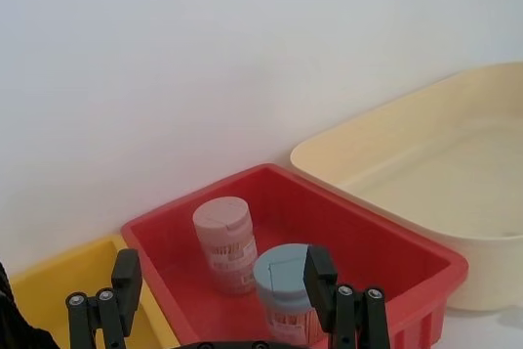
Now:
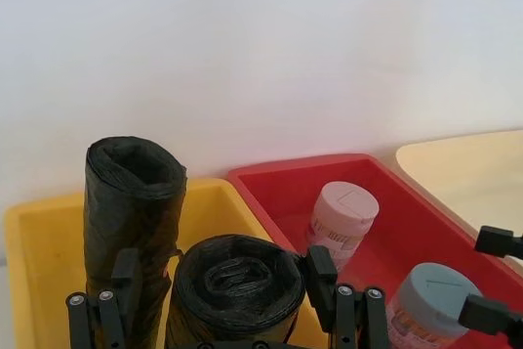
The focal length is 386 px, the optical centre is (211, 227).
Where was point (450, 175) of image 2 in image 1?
[381, 150]
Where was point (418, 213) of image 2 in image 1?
[312, 200]
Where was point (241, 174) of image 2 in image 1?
[134, 224]
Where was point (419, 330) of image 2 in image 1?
[275, 315]
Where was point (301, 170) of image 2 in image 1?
[195, 201]
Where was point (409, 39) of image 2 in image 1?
[235, 55]
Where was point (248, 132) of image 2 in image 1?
[119, 187]
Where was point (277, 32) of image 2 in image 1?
[92, 101]
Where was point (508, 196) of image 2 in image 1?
[462, 147]
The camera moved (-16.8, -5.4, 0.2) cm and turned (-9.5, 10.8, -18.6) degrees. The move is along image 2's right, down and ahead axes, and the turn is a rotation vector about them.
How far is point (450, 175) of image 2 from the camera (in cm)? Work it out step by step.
In image 1: (381, 150)
Lens distortion: small
With the camera's turn undone = (381, 150) rotated by (9.5, -10.8, 18.6) degrees = (330, 135)
Disparity in x = 330 - 450 = -120 px
Pixels from centre = 330 - 211 = 119 px
Depth = (focal length · move right - pixels from centre · move ahead) / disparity = (386 · (-16.8) - 119 · 0.2) / (-120) = (-6484.8 - 23.8) / (-120) = -6508.6 / (-120) = 54.2 cm
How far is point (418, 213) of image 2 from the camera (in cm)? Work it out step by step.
In image 1: (312, 200)
Lens distortion: small
With the camera's turn undone = (312, 200) rotated by (9.5, -10.8, 18.6) degrees = (253, 159)
Disparity in x = 253 - 418 = -165 px
Pixels from centre = 253 - 211 = 42 px
Depth = (focal length · move right - pixels from centre · move ahead) / disparity = (386 · (-16.8) - 42 · 0.2) / (-165) = (-6484.8 - 8.4) / (-165) = -6493.2 / (-165) = 39.4 cm
